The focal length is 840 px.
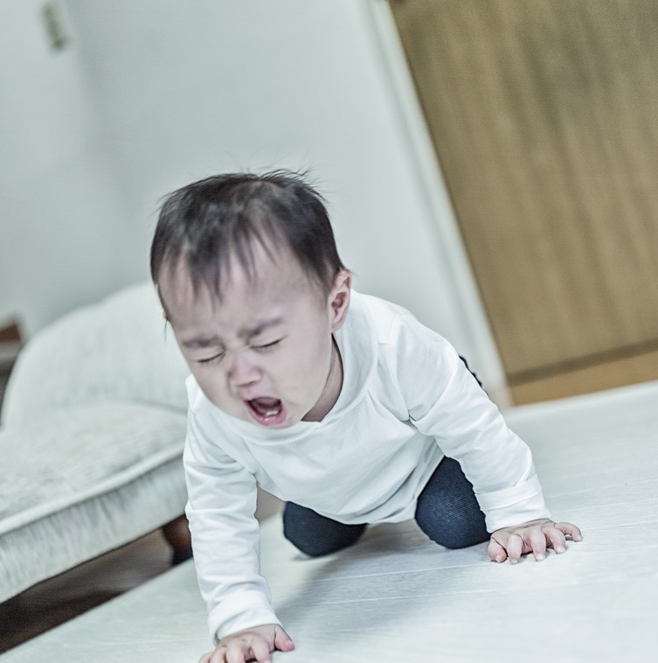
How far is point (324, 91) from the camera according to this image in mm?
2248

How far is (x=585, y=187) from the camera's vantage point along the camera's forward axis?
1998 mm

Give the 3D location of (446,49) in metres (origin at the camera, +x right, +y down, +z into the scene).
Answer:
(0.30, -0.71, 2.11)

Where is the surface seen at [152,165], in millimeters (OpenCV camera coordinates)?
(-554, -520, 2638)

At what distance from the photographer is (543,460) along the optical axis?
1280 millimetres

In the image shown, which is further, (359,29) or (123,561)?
(359,29)

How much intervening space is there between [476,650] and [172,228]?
0.45 m

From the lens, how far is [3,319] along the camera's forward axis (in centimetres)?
297

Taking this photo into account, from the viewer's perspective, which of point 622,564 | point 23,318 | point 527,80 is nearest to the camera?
point 622,564

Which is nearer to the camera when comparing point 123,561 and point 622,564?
point 622,564

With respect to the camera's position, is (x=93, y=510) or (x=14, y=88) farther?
(x=14, y=88)

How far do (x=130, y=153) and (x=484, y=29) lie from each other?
1201 millimetres

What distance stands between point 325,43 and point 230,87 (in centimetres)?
34

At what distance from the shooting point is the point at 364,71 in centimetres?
217

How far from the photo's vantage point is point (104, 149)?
8.90 ft

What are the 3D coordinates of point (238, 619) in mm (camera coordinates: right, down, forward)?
(-91, 288, 841)

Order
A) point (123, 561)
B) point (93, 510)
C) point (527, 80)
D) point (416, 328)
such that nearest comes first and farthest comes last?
point (416, 328) → point (93, 510) → point (123, 561) → point (527, 80)

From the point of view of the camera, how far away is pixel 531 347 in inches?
86.4

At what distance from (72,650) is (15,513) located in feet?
0.65

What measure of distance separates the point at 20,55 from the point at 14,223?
564 millimetres

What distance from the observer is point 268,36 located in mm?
2298

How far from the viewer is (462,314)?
2.23 meters

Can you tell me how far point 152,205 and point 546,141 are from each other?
1249mm
